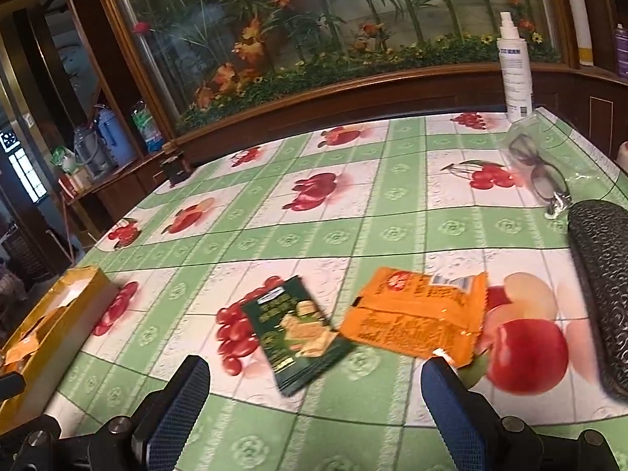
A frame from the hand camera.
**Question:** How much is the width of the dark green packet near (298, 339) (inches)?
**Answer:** ~2 inches

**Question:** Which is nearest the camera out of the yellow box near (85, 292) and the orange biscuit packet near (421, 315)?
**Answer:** the orange biscuit packet

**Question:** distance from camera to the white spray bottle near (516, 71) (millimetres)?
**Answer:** ~306 millimetres

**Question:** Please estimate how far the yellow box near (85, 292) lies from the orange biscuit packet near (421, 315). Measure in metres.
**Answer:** ~0.35 metres

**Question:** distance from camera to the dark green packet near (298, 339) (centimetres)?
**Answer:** ~20 centimetres

